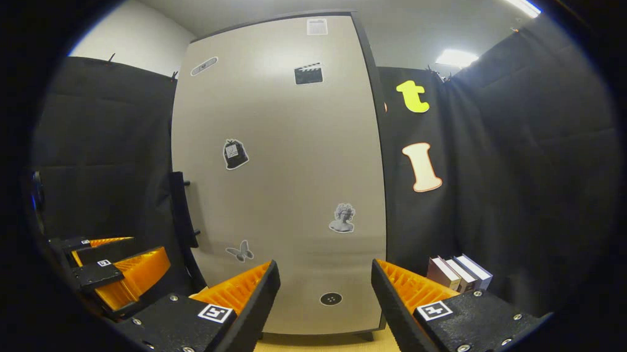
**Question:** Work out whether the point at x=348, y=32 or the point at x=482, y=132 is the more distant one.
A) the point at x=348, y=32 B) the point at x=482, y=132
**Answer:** B

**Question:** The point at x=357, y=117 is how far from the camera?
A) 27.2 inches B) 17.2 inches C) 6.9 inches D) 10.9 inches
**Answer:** D

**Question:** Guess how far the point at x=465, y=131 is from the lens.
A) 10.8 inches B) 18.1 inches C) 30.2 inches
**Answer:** C

